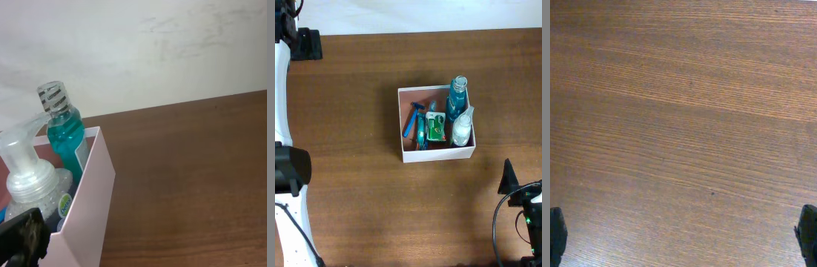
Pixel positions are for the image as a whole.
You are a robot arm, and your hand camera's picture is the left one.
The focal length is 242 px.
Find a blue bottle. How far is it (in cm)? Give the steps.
Pixel: (65, 133)
Edge pixels: (49, 139), (83, 128)
Apparent span = sqrt((83 - 49)^2 + (139 - 128)^2) = 36 px
Real span: about 4.5 cm
Distance from the camera = focal length * real span / apparent span = 242 * 4.5 / 36 = 30.2 cm
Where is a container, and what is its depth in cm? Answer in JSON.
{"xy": [91, 194], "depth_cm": 28.4}
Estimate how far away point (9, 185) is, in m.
0.215
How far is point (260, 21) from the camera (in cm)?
53.1
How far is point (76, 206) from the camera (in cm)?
23.5
